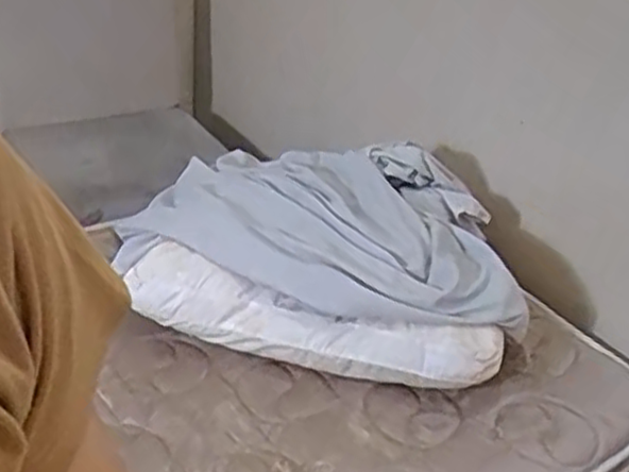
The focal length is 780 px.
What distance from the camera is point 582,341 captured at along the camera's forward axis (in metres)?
1.477

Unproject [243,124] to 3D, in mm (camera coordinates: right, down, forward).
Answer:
(-250, -393, 2762)

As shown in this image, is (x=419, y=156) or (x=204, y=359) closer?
(x=204, y=359)

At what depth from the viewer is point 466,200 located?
1564 millimetres

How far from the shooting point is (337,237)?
4.500 feet

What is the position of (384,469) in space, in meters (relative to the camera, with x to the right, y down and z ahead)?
(0.101, 0.338, 1.131)

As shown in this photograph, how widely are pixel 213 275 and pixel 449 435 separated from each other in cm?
47.0

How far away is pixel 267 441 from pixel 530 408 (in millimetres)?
443

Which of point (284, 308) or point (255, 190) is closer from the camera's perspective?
point (284, 308)

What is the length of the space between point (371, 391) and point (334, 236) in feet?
0.907

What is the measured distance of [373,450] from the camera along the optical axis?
3.829ft

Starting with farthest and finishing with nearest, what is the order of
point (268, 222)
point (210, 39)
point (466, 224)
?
point (210, 39) → point (466, 224) → point (268, 222)

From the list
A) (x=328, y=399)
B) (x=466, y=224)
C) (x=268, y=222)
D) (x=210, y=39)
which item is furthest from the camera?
(x=210, y=39)

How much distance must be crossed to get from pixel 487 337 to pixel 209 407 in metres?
0.456

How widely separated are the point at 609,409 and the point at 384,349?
1.292 feet

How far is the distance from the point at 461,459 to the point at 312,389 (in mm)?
269

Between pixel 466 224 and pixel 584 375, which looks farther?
pixel 466 224

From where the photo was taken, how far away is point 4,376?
0.820 ft

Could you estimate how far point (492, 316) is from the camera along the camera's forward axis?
4.262 ft

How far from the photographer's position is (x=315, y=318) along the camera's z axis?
1.272 meters

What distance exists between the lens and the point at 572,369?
4.614 ft

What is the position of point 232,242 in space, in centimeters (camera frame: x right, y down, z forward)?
(-14.8, 1.2, 141.0)

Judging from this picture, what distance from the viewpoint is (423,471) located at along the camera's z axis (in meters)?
1.111
